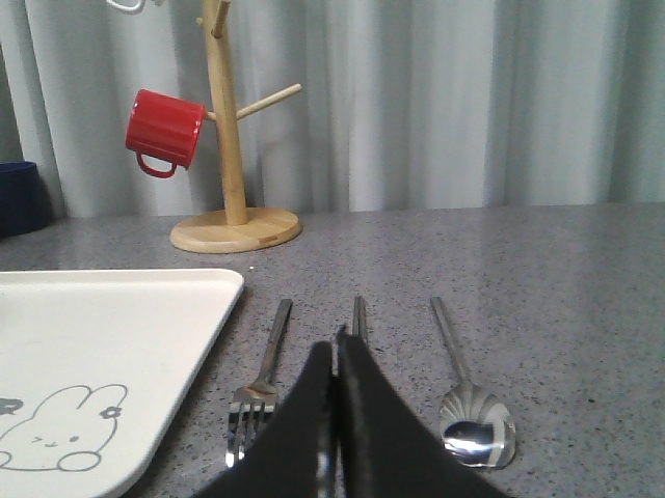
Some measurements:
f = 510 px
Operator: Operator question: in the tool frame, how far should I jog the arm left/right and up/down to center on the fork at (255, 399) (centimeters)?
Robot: In the tool frame, pointing the fingers straight at the fork at (255, 399) calls for a shift of 4.2 centimeters left and 10.1 centimeters down.
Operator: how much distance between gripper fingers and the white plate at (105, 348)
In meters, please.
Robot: approx 0.290 meters
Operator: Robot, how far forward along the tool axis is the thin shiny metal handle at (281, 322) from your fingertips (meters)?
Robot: About 0.238 meters, forward only.
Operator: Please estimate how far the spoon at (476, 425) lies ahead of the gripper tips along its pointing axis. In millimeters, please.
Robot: Around 109 millimeters to go.
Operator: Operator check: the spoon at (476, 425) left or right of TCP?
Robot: That's right.
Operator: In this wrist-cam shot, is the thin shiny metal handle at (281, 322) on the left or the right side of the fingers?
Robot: Easy: left.
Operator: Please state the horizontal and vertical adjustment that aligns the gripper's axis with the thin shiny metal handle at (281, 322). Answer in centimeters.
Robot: Move the gripper 4.1 centimeters left and 12.3 centimeters down.
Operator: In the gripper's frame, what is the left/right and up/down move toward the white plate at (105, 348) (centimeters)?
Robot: To line the gripper up with the white plate at (105, 348) in its own frame, it should move 15.9 centimeters left and 12.6 centimeters down.
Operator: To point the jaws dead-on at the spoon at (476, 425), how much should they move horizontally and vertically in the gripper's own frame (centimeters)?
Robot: In the gripper's frame, pointing the fingers straight at the spoon at (476, 425) calls for a shift of 6.9 centimeters right and 10.7 centimeters down.
